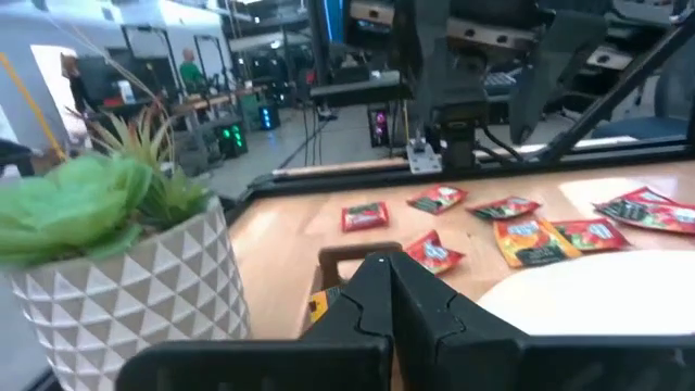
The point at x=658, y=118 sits 176.3 centimetres from the camera.
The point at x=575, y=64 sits 19.5 centimetres from the camera.
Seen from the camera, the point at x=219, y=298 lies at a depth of 24.1 centimetres.
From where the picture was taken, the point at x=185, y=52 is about 441.8 centimetres away.
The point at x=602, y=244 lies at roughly 34.7 centimetres from the camera.
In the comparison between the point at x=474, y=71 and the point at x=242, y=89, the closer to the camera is the point at x=474, y=71.
